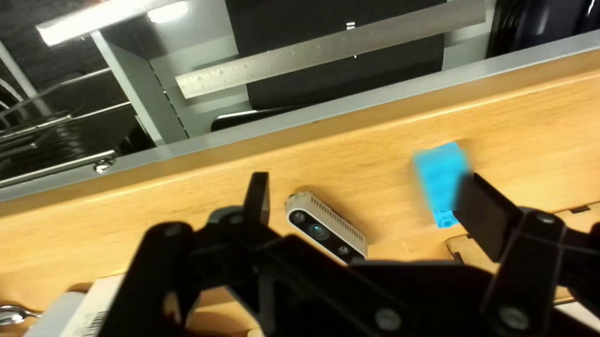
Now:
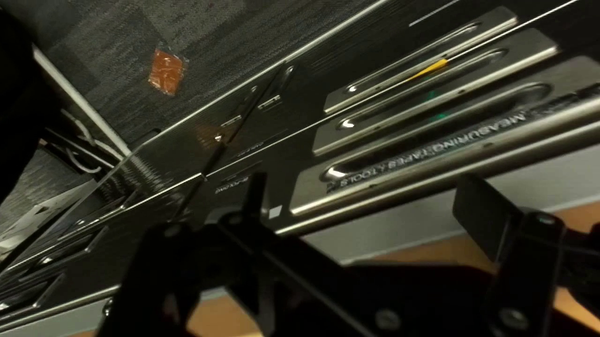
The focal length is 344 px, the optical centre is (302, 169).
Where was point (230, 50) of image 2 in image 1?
hidden
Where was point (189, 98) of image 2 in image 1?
hidden
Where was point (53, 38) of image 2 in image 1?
out of view
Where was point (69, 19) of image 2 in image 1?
out of view
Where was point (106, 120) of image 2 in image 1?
[14, 54]
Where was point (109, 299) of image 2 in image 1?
[105, 164]
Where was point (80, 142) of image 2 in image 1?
out of view
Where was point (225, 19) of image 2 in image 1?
out of view
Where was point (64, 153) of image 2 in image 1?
out of view
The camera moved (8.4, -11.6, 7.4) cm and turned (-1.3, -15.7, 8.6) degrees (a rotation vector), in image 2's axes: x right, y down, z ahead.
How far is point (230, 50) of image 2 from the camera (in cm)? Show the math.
In image 1: hidden, so can't triangulate
Depth by eye ≈ 119.8 cm
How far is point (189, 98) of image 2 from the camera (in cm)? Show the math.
In image 1: hidden, so can't triangulate
Depth by eye ≈ 132.9 cm
